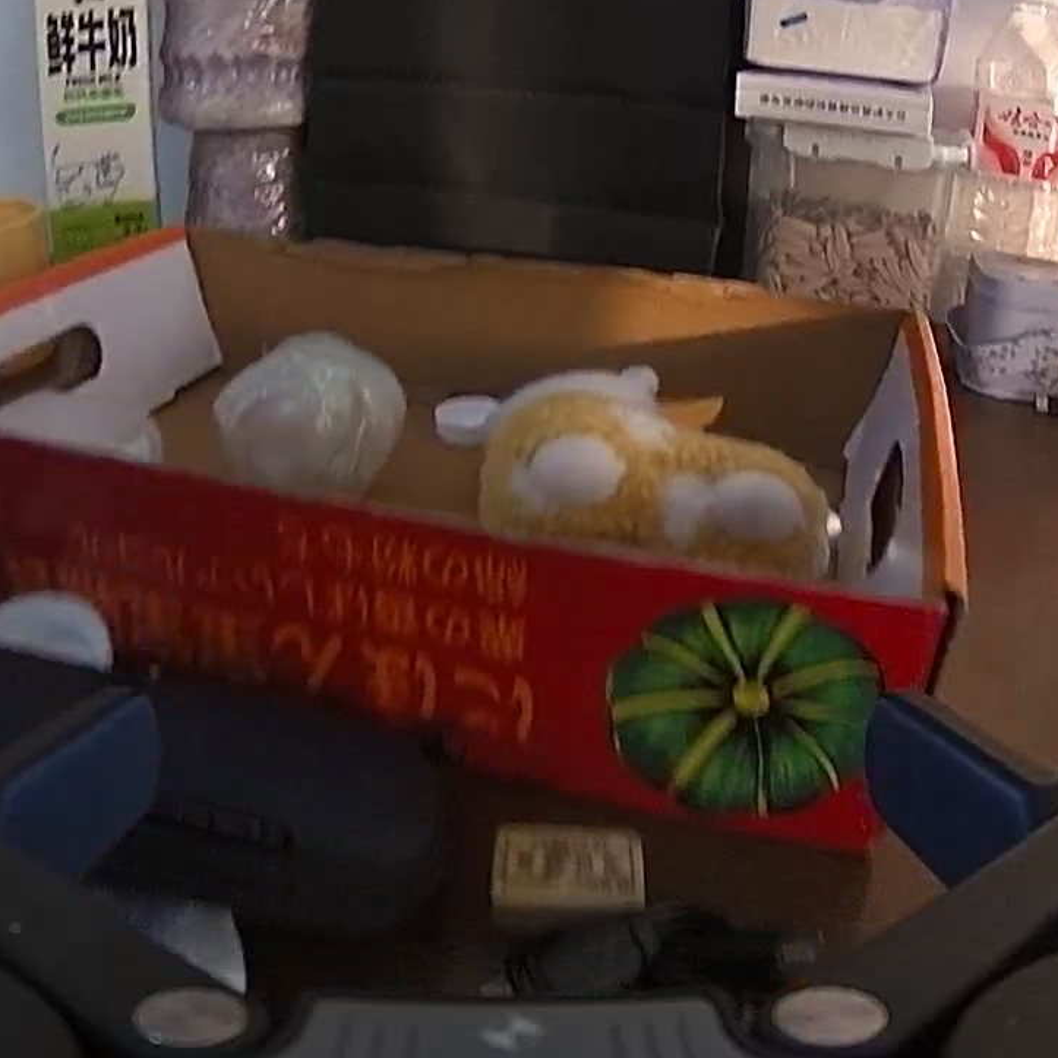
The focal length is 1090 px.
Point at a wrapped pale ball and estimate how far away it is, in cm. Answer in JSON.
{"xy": [308, 411], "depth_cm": 34.7}
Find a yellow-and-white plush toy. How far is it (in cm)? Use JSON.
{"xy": [644, 483], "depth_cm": 30.1}
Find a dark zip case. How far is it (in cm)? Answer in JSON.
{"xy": [252, 836], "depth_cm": 17.6}
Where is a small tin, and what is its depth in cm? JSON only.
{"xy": [568, 871], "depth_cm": 21.2}
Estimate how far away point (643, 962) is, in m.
0.190
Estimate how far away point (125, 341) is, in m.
0.440
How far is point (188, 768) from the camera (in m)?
0.188
